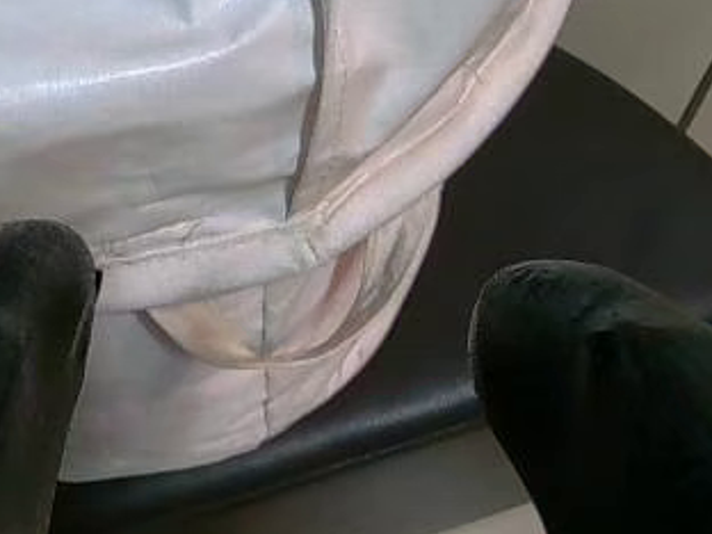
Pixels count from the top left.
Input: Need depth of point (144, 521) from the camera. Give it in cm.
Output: ~40.5 cm
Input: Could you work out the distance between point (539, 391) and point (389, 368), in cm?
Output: ~31.2 cm
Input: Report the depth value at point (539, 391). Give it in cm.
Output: ~9.1 cm
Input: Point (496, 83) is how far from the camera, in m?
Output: ~0.279 m
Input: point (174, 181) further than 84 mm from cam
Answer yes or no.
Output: Yes
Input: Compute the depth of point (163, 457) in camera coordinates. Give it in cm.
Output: ~37.1 cm
